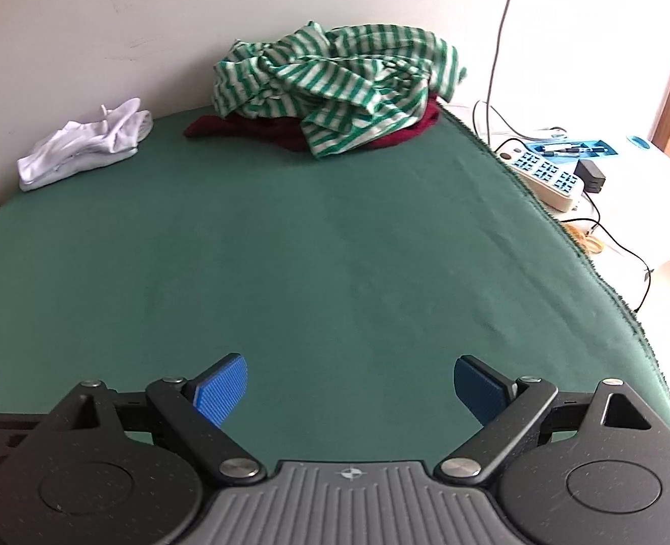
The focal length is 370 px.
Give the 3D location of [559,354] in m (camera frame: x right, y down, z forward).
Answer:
(0.175, 0.065, 0.252)

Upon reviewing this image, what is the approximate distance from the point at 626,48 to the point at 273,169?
37.42 inches

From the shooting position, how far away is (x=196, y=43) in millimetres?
516

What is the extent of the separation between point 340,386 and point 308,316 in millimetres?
65

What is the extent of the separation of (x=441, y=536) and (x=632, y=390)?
0.073 m

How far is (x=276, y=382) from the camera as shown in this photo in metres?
0.257

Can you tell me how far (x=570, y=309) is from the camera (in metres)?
0.278

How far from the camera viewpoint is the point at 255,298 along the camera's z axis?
310mm

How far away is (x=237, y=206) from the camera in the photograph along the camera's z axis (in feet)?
1.289

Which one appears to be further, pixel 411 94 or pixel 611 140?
pixel 611 140

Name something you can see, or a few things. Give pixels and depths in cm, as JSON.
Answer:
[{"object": "crumpled green-and-white striped garment", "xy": [341, 80], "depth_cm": 43.5}, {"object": "power strip", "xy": [548, 174], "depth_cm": 56.3}, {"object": "green table", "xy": [300, 260], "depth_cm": 33.5}, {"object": "folded white garment", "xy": [85, 144], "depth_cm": 45.3}, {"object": "black adapter", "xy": [591, 174], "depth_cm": 56.5}, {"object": "dark red garment", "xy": [270, 131], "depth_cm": 47.0}]

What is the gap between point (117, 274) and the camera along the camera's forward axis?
1.100 feet

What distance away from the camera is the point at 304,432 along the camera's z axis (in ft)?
0.760

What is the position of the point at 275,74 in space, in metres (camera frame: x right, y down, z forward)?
(-0.080, -0.258, 0.442)

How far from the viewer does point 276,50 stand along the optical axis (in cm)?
49.4

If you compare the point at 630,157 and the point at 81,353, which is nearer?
the point at 81,353

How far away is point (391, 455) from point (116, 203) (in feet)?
1.387

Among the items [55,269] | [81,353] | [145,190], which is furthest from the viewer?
[145,190]
